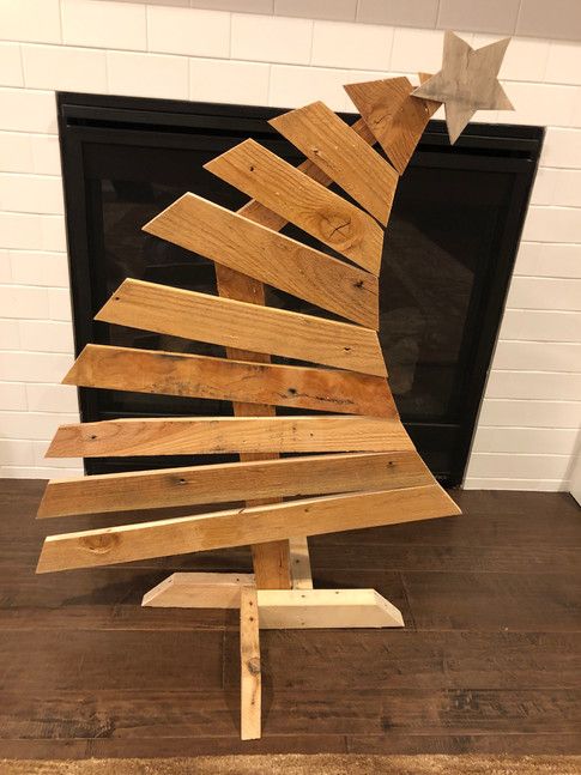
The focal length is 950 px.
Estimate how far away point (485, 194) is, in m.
1.98
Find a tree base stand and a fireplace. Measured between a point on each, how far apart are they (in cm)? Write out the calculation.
Tree base stand: at (273, 613), depth ~ 180.1 cm
Fireplace: at (413, 276), depth ~ 210.0 cm
Gap in the image plane ~ 74.1 cm
Depth gap = 210.0 - 180.1 = 29.9 cm
Distance = sqrt(gap in the image plane**2 + depth gap**2) = sqrt(74.1**2 + 29.9**2) = 79.9 cm
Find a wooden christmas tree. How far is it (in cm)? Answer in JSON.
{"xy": [240, 321], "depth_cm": 155.9}
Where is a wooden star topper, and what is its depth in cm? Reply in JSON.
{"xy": [466, 82], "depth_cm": 145.4}
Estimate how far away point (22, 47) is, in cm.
179.3
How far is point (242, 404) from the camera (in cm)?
163.9
